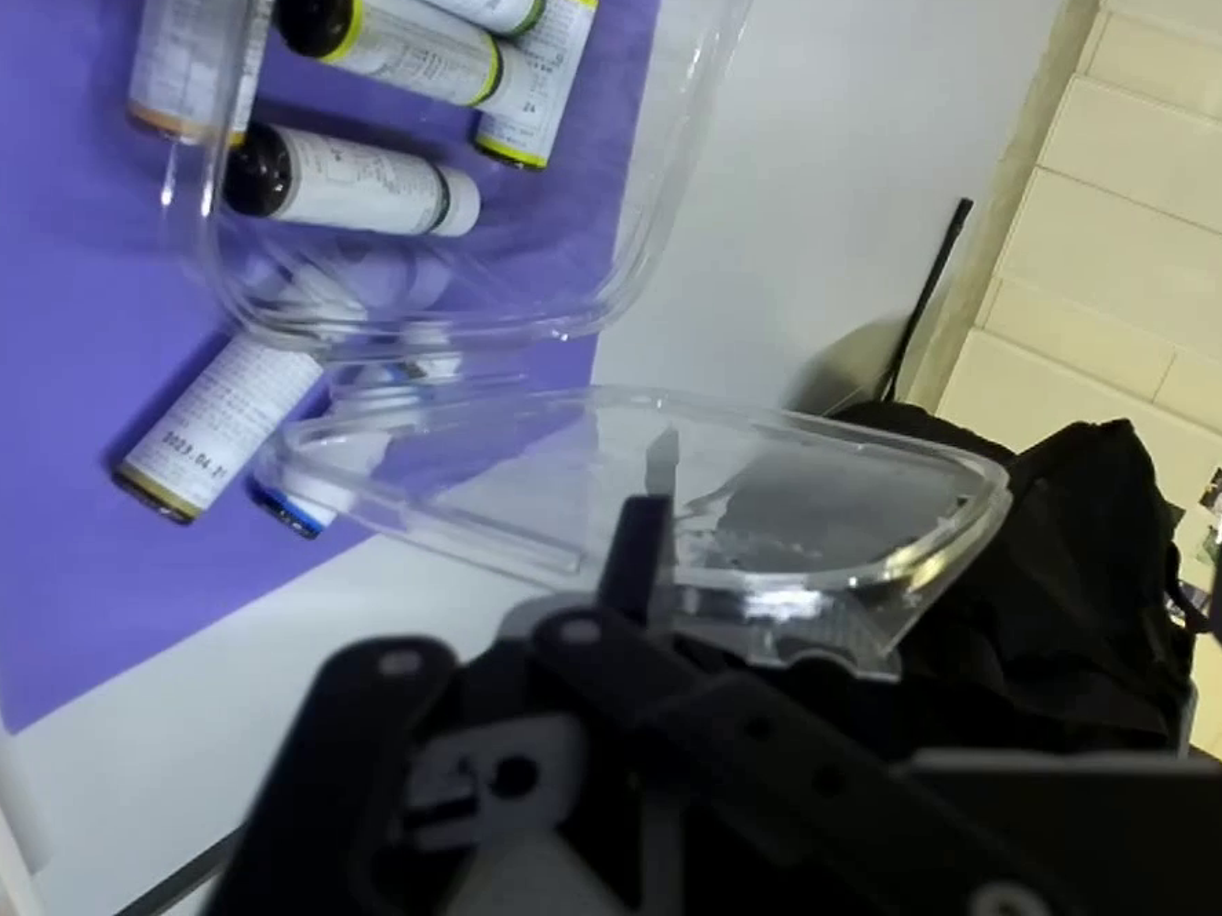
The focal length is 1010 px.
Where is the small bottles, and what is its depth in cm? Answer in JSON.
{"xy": [372, 185], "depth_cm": 27.5}
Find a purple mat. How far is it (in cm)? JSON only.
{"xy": [26, 380], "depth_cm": 24.4}
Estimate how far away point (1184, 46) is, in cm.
387.3
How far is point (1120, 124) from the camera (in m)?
4.072
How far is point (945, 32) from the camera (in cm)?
70.4
